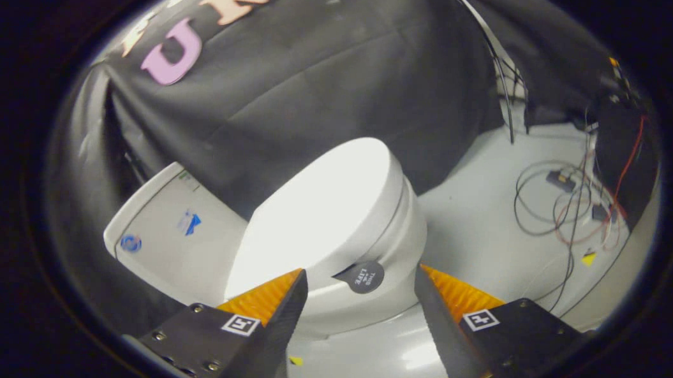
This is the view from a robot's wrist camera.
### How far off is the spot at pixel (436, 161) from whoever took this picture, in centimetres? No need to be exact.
Roughly 79cm

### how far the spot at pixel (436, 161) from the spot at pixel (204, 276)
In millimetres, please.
Roughly 909mm

